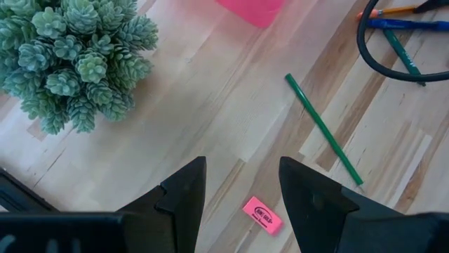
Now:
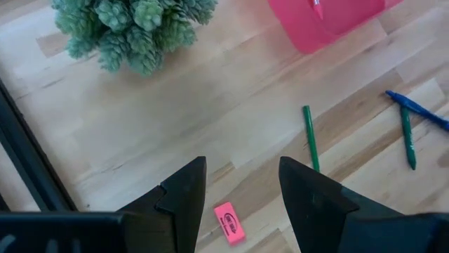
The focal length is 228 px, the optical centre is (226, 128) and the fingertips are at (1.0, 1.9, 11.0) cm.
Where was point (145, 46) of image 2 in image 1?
[105, 95]
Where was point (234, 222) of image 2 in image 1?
[267, 213]
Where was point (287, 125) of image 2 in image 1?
[278, 101]
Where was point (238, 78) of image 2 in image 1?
[212, 79]
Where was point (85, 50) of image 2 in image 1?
[59, 123]
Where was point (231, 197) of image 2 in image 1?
[254, 191]
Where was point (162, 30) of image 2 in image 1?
[116, 73]
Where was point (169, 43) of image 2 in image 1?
[128, 82]
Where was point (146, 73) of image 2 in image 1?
[120, 117]
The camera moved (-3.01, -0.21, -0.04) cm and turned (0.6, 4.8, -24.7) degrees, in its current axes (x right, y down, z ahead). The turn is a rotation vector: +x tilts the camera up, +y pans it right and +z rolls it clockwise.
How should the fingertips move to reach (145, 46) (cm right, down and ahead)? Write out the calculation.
In image 1: (105, 95)
Lens distortion: small
Corrected for the turn = (105, 95) rotated by (-0.6, -4.8, 24.7) degrees = (106, 42)
Parallax in x = 106 − 145 = -39 px
Pixels from centre = 106 − 226 = -120 px
Depth = (focal length × move right − pixels from centre × move ahead) / parallax = (228 × (-3.01) − (-120) × (-0.04)) / (-39) = (-686.28 − 4.8) / (-39) = -691.08 / (-39) = 17.7 cm
Right of the camera = (x − centre x) × depth / focal length = (145 − 226) × 17.7 / 228 = -6.3 cm
Down from the camera = (y − centre y) × depth / focal length = (46 − 128) × 17.7 / 228 = -6.4 cm
Offset = (right, down, depth) − fingertips = (-6.3, -6.4, 17.7) − (1.0, 1.9, 11.0) = (-7.3, -8.3, 6.7) cm
Between the fingers? no
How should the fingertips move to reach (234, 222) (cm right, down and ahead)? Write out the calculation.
In image 1: (267, 213)
Lens distortion: small
Corrected for the turn = (267, 213) rotated by (-0.6, -4.8, 24.7) degrees = (209, 221)
Parallax in x = 209 − 234 = -25 px
Pixels from centre = 209 − 226 = -17 px
Depth = (focal length × move right − pixels from centre × move ahead) / parallax = (228 × (-3.01) − (-17) × (-0.04)) / (-25) = (-686.28 − 0.68) / (-25) = -686.96 / (-25) = 27.5 cm
Right of the camera = (x − centre x) × depth / focal length = (234 − 226) × 27.5 / 228 = 1.0 cm
Down from the camera = (y − centre y) × depth / focal length = (222 − 128) × 27.5 / 228 = 11.3 cm
Offset = (right, down, depth) − fingertips = (1.0, 11.3, 27.5) − (1.0, 1.9, 11.0) = (0.0, 9.4, 16.5) cm
Between the fingers? no
